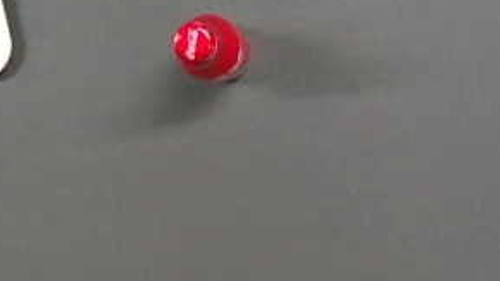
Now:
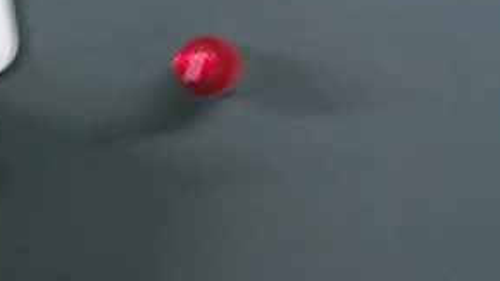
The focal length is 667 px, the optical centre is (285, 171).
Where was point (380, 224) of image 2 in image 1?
[408, 206]
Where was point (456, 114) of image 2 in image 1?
[481, 82]
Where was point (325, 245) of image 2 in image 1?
[351, 232]
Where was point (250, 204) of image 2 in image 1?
[269, 193]
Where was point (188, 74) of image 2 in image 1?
[190, 55]
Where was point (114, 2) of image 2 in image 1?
out of view
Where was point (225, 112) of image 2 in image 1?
[235, 98]
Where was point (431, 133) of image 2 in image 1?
[457, 104]
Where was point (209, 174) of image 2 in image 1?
[223, 165]
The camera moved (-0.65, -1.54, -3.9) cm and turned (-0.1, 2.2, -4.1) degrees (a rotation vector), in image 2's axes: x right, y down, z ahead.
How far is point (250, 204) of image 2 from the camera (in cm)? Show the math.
In image 1: (269, 193)
Lens distortion: small
Corrected for the turn = (269, 193) rotated by (0.1, -2.2, 4.1) degrees = (242, 190)
Parallax in y = 190 - 204 = -14 px
Pixels from centre = 190 - 171 = 19 px
Depth = (focal length * move down - pixels from centre * move ahead) / parallax = (667 * (-1.54) - 19 * (-3.9)) / (-14) = (-1027.18 - (-74.1)) / (-14) = -953.08 / (-14) = 68.1 cm
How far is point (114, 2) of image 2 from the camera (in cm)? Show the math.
In image 1: out of view, so can't triangulate
Depth ~ 64.6 cm
